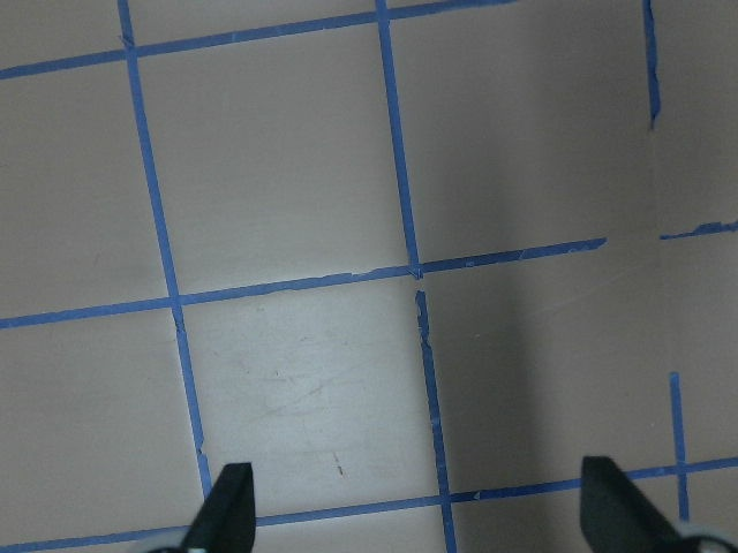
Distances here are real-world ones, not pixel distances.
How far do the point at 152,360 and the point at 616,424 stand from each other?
18.50 inches

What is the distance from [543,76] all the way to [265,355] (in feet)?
1.244

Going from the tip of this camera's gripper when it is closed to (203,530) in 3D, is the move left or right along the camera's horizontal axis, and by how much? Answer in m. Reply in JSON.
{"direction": "left", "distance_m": 0.048}

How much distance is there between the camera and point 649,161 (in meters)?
0.510

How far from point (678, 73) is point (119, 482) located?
68.3 centimetres

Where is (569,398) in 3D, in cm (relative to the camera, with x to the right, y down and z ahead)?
(19.7, 12.0, 53.5)

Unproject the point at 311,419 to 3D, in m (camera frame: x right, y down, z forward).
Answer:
(-0.061, 0.143, 0.541)

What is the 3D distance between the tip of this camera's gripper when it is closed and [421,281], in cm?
37.0

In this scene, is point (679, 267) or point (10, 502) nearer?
point (679, 267)

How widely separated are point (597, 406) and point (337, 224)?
317 mm

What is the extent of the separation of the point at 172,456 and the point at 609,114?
547 mm

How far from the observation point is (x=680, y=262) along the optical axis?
520 mm

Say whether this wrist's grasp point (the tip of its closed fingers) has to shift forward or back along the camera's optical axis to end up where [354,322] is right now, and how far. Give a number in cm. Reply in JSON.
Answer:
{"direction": "forward", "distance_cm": 37.0}

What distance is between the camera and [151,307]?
1.741 feet

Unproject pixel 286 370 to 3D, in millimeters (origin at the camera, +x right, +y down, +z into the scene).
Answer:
(-86, 92, 536)

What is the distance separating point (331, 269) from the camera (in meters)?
0.525

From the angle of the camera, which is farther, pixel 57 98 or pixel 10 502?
pixel 10 502

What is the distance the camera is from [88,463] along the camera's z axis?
0.549 metres

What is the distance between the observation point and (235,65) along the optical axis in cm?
50.5

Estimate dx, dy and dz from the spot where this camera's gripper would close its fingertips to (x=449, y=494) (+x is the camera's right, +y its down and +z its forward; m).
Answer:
(0.066, 0.164, 0.387)

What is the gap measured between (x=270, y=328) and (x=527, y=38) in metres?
0.370

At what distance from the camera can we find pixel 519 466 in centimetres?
54.3

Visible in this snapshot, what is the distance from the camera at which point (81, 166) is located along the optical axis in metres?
0.517

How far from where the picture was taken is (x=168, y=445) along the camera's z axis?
54.6 cm

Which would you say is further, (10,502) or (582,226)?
(10,502)
